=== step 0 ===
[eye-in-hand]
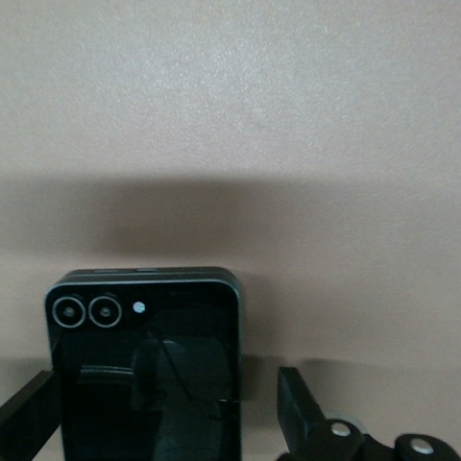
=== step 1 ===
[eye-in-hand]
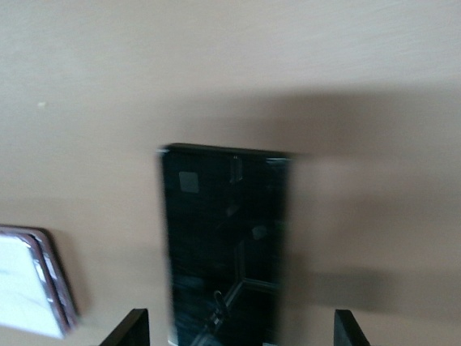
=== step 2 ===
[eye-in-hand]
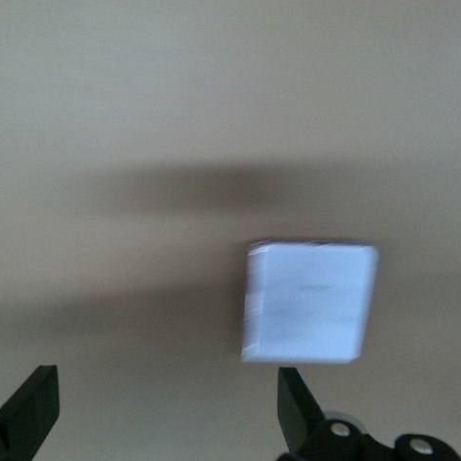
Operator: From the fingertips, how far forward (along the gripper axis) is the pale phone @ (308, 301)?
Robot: I'd say 3.0 inches.
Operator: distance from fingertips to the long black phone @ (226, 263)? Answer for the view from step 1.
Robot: Looks like 1.2 inches.
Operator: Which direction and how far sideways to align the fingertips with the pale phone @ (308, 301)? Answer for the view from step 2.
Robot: 3.4 inches to the right, roughly.
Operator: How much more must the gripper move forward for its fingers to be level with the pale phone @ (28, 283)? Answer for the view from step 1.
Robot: Approximately 2.5 inches.
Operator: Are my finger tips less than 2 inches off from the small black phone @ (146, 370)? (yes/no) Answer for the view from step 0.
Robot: Yes.
